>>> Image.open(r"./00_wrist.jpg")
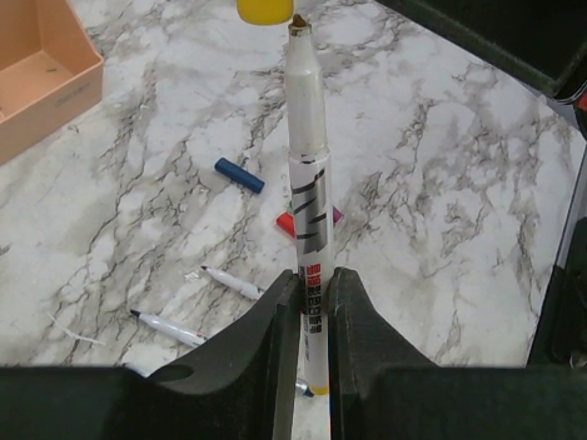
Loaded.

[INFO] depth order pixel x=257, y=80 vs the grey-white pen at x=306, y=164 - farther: pixel x=257, y=80
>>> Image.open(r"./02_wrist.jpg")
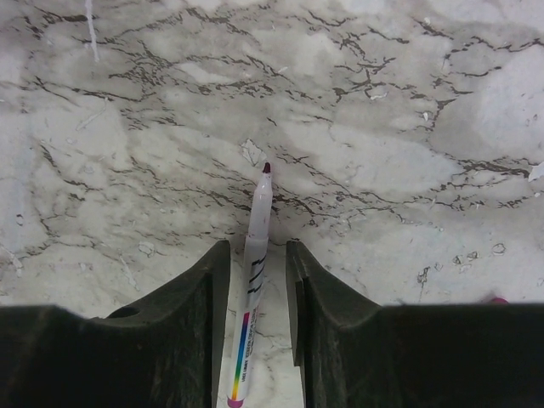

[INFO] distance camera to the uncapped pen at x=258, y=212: 14.3cm
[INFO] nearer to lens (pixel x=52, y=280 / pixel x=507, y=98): pixel x=507, y=98
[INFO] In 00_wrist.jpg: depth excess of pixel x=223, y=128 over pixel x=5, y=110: 6.2cm
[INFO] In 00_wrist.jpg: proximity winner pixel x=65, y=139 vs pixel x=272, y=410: pixel x=272, y=410
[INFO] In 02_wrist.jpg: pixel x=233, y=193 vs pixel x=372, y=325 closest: pixel x=372, y=325
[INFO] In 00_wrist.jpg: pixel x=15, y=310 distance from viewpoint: 31.3cm
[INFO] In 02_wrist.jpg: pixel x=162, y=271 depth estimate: 16.2cm
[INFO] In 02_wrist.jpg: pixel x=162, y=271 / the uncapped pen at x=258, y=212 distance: 5.9cm
